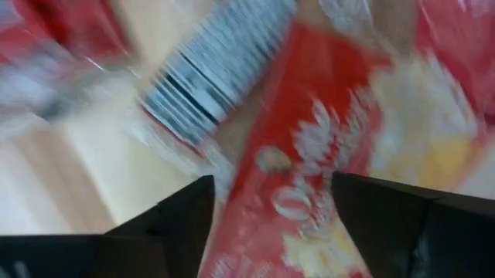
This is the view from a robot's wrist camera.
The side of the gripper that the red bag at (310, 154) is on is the right.
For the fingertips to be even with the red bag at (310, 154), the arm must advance 34 mm.
